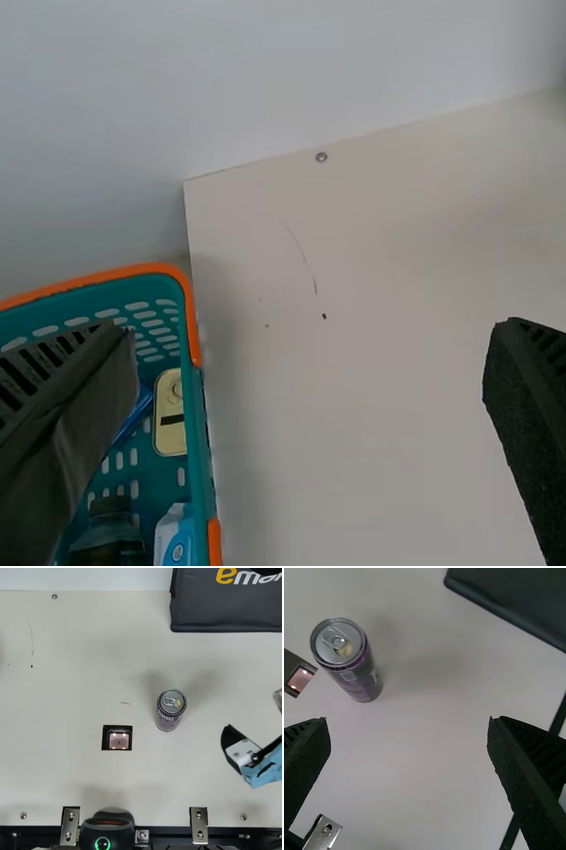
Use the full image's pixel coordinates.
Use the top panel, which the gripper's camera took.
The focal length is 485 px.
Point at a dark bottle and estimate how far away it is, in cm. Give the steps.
Location: (108, 545)
Edges: (72, 544), (142, 544)
Apparent size = 142 - 72 = 70 px
Actual size ≈ 6.8 cm
Depth = focal length × actual size / apparent size = 485 × 6.8 / 70 = 47.1 cm
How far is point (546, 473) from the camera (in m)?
0.083
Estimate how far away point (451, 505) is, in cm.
39.2
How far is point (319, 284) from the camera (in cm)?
50.0
